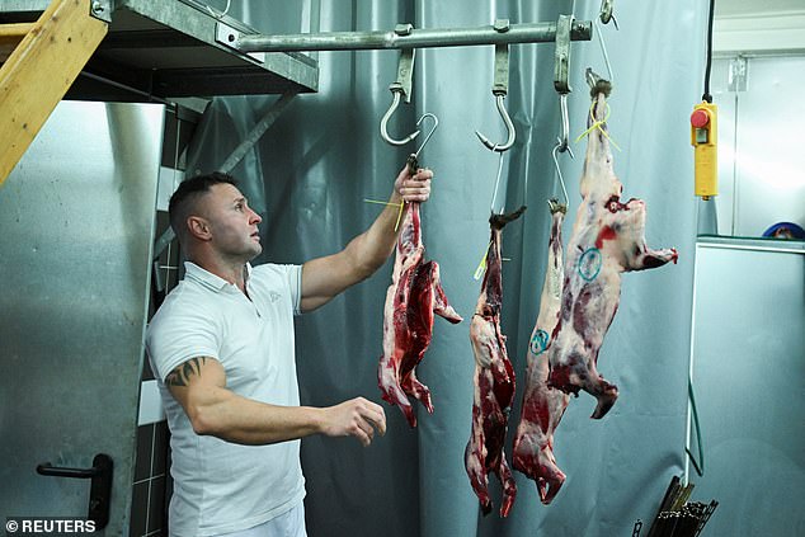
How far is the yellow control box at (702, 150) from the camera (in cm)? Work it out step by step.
Opposite edges: (704, 100), (704, 199)
Physical size ~ 26.2 cm
Size in the image = 199 - 100 = 99 px
Focal length ~ 880 px
Distance = focal length * physical size / size in the image = 880 * 26.2 / 99 = 232.9 cm
